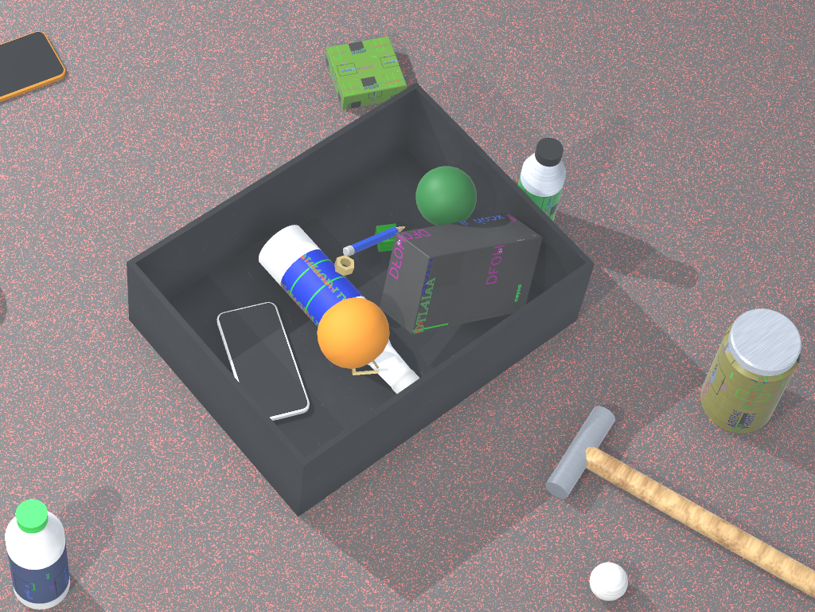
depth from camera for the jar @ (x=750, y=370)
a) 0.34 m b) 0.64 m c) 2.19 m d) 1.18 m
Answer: c)
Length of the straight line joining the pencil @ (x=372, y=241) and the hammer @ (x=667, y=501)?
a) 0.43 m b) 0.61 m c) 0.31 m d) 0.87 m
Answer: a)
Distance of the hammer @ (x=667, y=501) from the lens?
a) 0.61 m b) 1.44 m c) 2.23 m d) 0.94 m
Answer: c)
